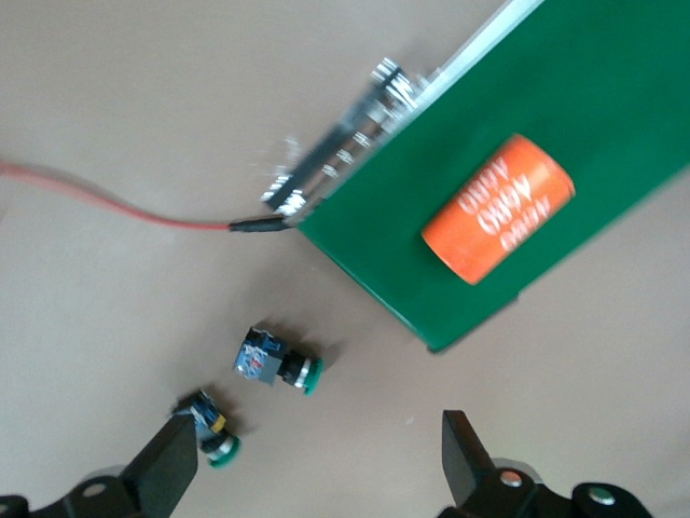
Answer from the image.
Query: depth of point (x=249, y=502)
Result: The depth is 0.508 metres.
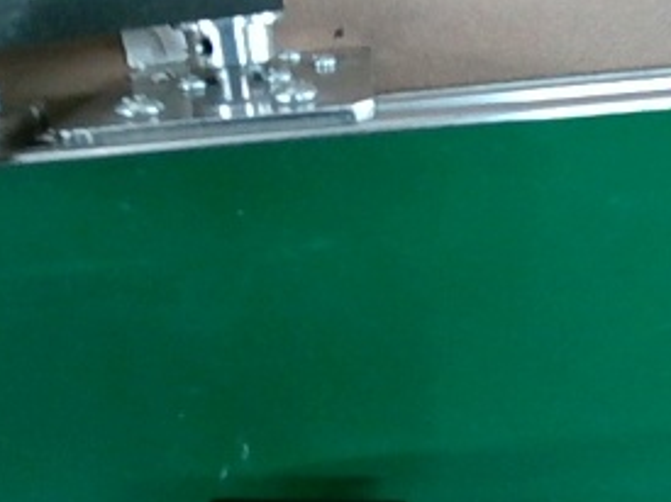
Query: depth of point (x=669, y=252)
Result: The depth is 0.147 metres.
